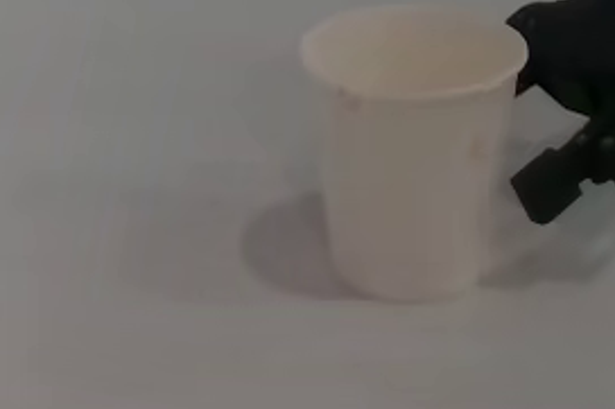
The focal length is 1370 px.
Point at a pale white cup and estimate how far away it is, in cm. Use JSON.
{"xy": [412, 120], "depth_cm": 41.0}
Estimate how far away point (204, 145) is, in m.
0.55
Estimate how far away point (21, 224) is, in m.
0.49
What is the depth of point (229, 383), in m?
0.41
